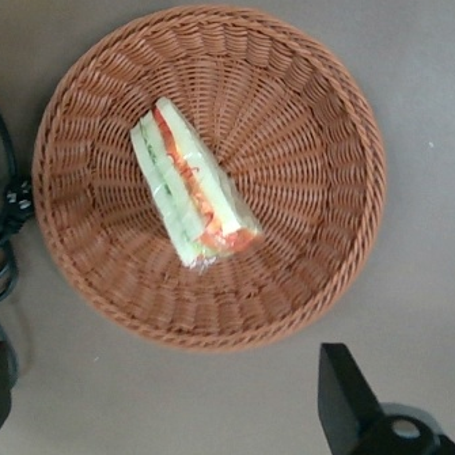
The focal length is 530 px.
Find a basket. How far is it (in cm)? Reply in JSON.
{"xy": [313, 243], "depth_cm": 47.8}
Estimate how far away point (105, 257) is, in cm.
48.7
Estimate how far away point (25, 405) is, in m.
0.55
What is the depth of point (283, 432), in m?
0.53
